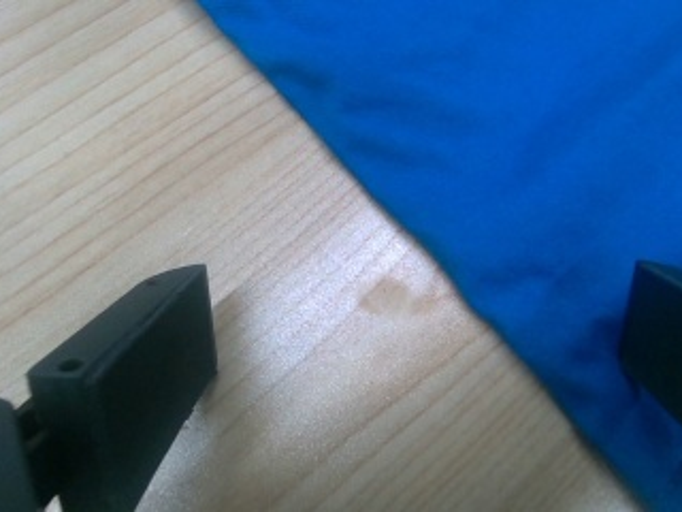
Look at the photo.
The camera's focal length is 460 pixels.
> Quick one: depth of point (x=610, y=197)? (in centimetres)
11 centimetres
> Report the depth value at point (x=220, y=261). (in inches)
4 inches
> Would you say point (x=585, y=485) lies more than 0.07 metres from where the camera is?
yep
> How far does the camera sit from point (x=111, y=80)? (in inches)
5 inches
